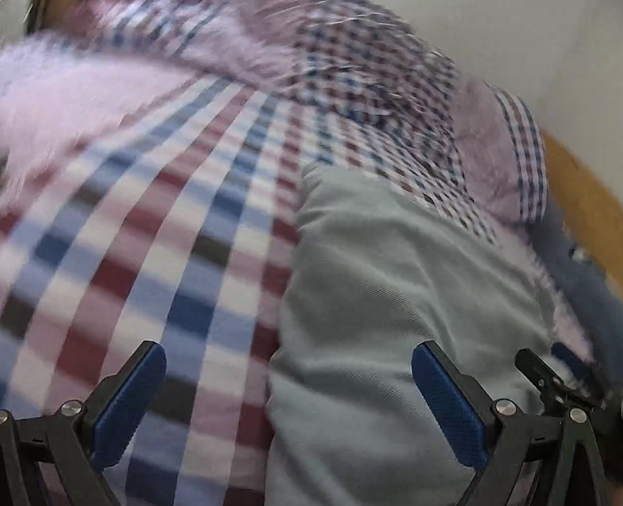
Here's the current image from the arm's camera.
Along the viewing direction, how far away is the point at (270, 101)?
49.1 centimetres.

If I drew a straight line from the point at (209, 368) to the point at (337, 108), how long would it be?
62.1 centimetres.

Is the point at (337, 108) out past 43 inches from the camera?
No.

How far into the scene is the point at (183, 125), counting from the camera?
29.7 centimetres.

